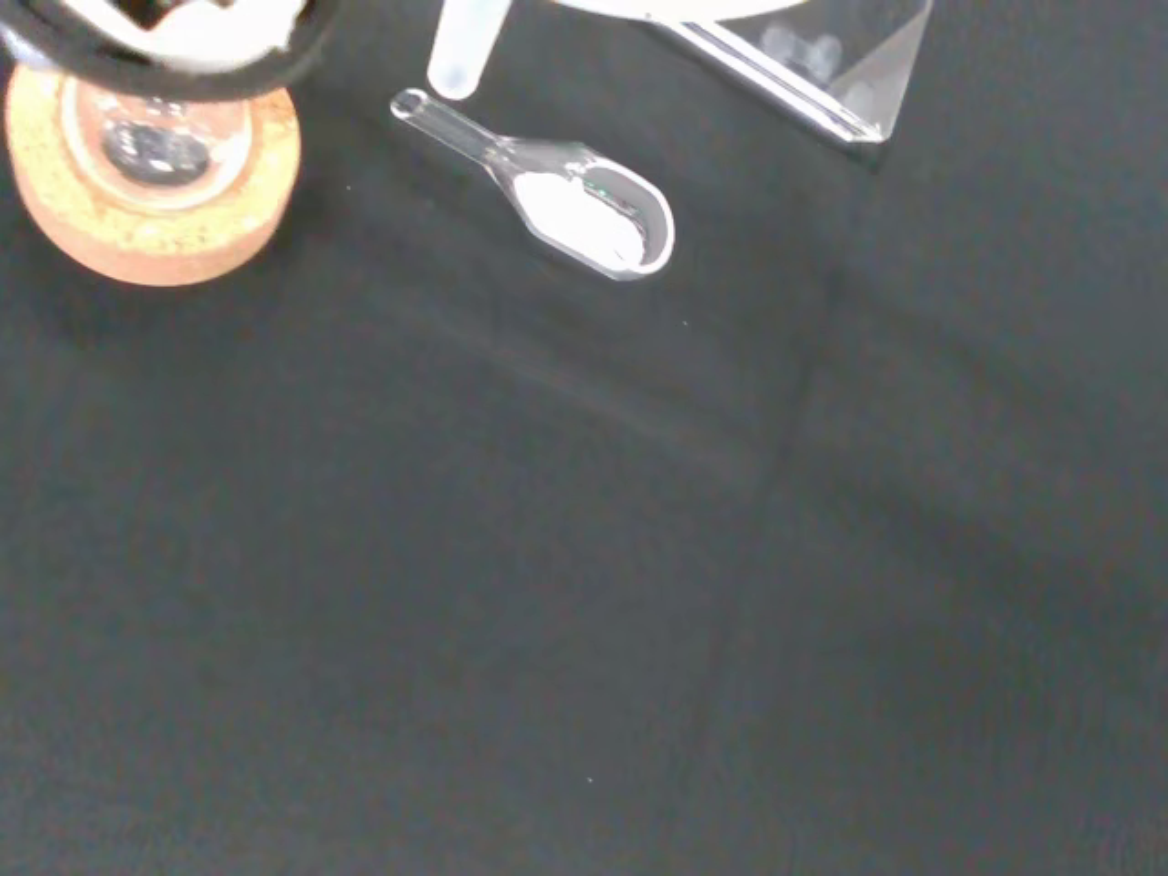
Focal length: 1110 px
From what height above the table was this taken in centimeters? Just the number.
35.2
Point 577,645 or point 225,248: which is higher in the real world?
point 225,248
